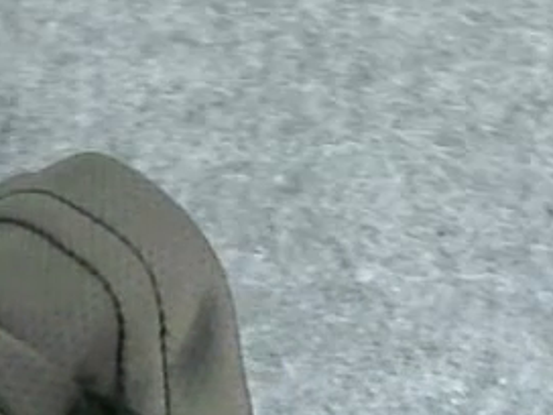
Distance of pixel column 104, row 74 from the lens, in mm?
Estimated at 237 millimetres.
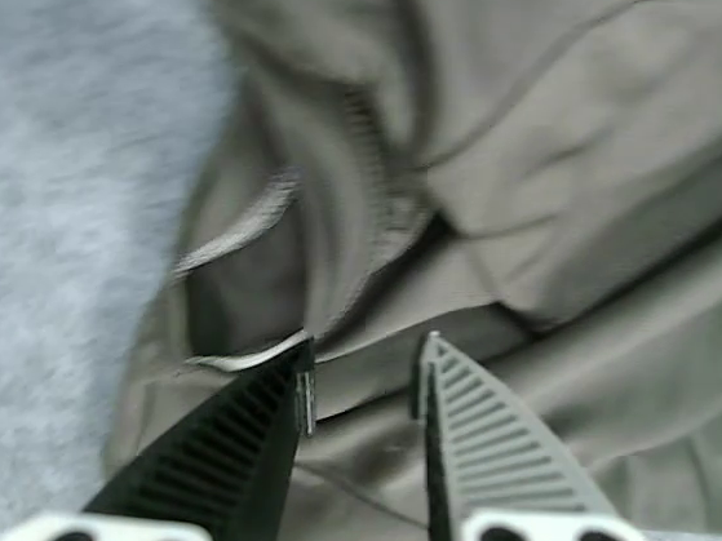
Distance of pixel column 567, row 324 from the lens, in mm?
Estimated at 178 millimetres.
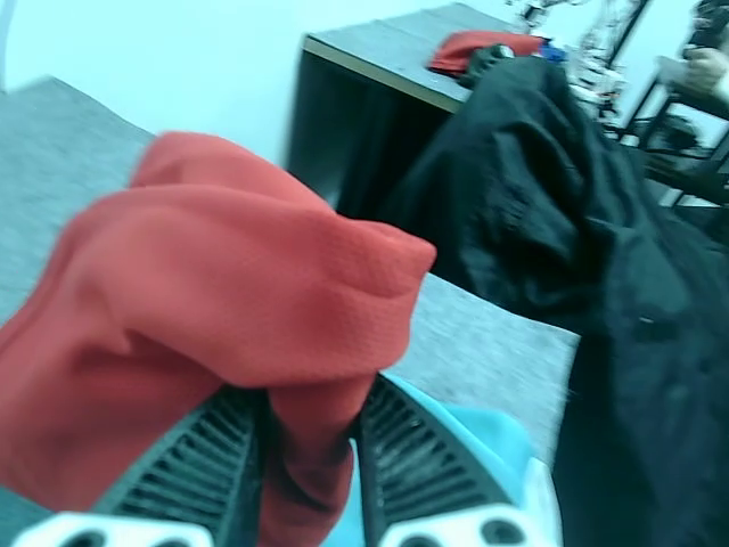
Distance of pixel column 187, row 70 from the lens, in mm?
Estimated at 719 millimetres.
